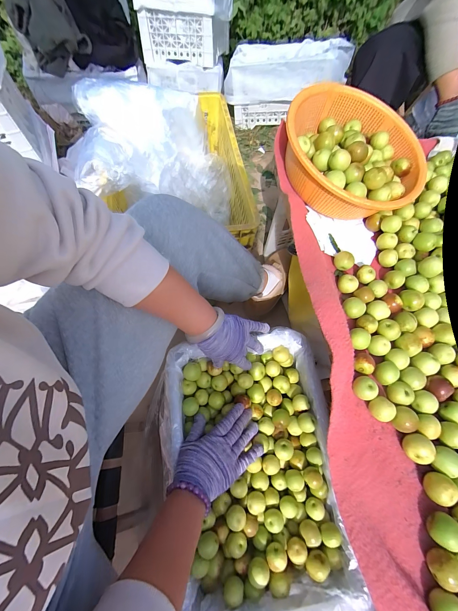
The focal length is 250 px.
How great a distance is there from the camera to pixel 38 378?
19.1cm

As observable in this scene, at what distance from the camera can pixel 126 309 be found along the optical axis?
36.8 centimetres

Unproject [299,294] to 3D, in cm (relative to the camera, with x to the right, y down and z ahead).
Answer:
(18.1, -2.9, 65.4)

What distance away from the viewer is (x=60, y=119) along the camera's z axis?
1091 millimetres

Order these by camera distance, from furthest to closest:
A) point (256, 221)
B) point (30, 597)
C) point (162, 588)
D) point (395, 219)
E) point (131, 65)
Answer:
point (131, 65) → point (256, 221) → point (395, 219) → point (162, 588) → point (30, 597)

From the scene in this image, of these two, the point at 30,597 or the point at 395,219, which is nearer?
the point at 30,597

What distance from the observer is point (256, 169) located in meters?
1.089

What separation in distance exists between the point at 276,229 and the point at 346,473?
63.2cm

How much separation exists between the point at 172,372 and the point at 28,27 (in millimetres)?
1330

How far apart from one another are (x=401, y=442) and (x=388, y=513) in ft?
0.274

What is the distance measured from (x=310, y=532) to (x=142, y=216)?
570 mm

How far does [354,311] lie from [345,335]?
2.02 inches

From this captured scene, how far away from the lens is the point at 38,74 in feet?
3.195

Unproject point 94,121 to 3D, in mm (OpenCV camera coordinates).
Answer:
(-362, -495, 685)

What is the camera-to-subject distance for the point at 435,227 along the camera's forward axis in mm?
452

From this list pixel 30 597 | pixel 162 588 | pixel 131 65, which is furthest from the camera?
pixel 131 65

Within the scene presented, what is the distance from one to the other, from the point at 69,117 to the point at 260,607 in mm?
1606

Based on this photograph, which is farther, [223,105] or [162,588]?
[223,105]

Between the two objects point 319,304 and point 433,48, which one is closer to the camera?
point 319,304

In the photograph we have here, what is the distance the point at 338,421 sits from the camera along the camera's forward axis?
34.6 cm

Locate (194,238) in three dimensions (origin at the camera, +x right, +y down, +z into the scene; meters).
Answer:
(-0.056, -0.109, 0.413)

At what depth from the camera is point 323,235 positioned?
474mm

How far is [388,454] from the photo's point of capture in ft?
1.110
